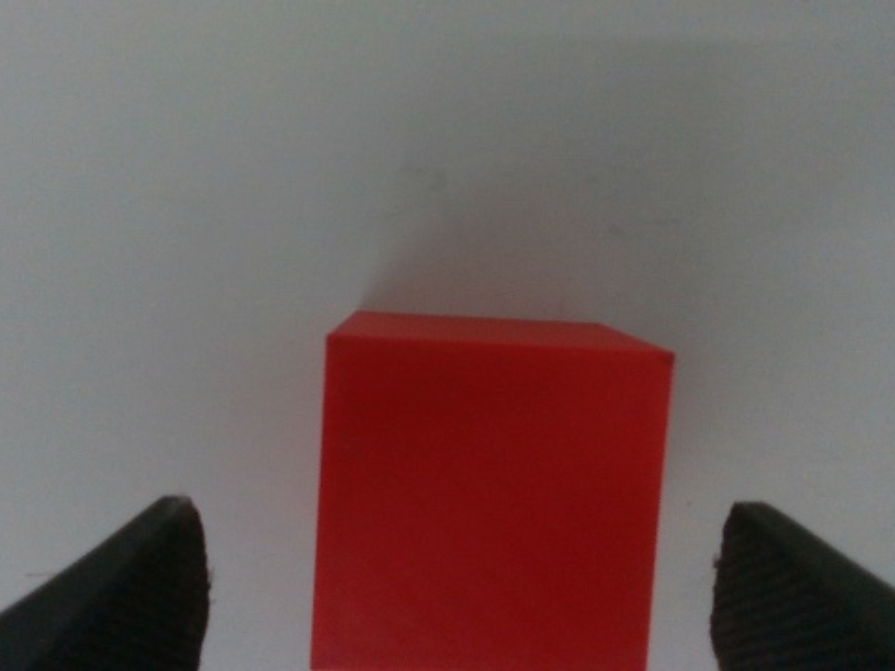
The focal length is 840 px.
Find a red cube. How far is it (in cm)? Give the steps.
Location: (496, 416)
Opposite edges: (321, 489), (656, 506)
Apparent span = sqrt((656 - 321)^2 + (506 - 489)^2) = 335 px
Actual span ≈ 5.1 cm
Distance from the camera = focal length * actual span / apparent span = 840 * 5.1 / 335 = 12.8 cm
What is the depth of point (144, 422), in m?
0.174
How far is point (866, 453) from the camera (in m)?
0.175
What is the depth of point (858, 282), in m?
0.172
